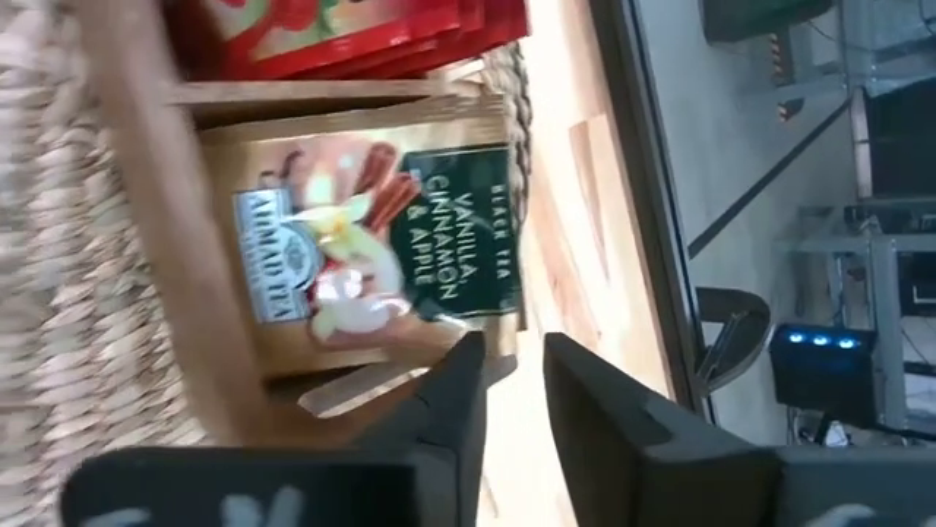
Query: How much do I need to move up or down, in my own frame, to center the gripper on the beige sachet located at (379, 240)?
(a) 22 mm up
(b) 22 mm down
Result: a
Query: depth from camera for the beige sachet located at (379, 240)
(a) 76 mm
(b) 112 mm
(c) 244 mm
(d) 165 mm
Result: b
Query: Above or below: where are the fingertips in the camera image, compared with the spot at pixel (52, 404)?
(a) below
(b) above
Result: b
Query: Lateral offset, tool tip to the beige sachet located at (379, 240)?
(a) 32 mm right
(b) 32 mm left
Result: b
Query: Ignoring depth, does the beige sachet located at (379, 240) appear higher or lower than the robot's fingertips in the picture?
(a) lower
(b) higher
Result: b
